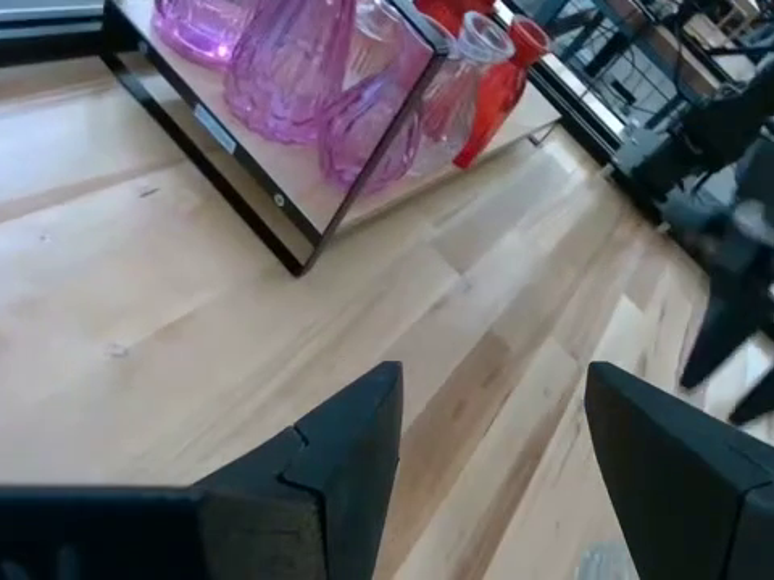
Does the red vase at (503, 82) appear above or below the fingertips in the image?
above

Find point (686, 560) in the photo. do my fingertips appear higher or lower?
higher

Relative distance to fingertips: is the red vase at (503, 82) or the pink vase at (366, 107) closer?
pink vase

